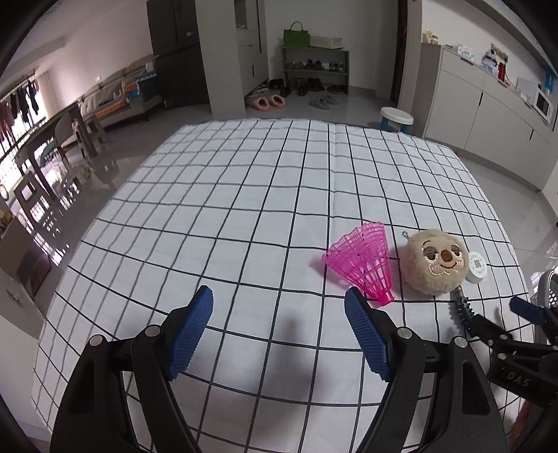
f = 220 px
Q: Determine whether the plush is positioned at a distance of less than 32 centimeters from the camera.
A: Yep.
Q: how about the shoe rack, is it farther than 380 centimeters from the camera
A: Nope.
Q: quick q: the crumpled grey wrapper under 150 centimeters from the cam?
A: I don't see a crumpled grey wrapper.
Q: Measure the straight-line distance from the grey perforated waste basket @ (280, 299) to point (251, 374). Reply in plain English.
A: I don't see a grey perforated waste basket.
